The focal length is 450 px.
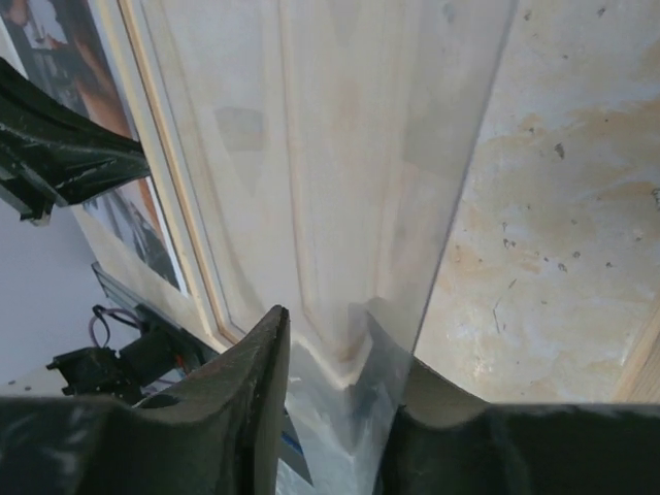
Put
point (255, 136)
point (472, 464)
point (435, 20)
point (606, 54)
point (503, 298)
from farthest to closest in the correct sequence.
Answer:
point (255, 136) → point (503, 298) → point (435, 20) → point (606, 54) → point (472, 464)

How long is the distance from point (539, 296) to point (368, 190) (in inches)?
3.36

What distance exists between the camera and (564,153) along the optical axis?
0.138 m

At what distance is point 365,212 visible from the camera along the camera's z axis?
0.216 metres

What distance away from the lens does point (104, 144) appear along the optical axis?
319 millimetres

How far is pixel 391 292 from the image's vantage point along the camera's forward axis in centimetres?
23.1

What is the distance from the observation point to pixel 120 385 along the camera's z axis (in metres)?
0.550

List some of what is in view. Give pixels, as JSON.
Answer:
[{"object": "clear pane", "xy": [357, 155]}]

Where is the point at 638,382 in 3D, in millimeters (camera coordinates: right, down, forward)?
(109, 47, 155)

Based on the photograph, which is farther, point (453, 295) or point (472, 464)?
point (453, 295)

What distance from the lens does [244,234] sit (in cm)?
31.9

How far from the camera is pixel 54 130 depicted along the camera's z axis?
0.299 meters

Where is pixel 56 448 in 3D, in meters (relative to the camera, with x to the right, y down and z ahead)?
(-0.019, 0.014, 0.031)

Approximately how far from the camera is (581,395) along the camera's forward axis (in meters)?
0.176

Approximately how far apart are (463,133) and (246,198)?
0.169m

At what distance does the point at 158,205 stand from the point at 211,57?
0.196 meters

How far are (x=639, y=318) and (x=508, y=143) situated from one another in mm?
72

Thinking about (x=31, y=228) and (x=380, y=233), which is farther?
(x=31, y=228)
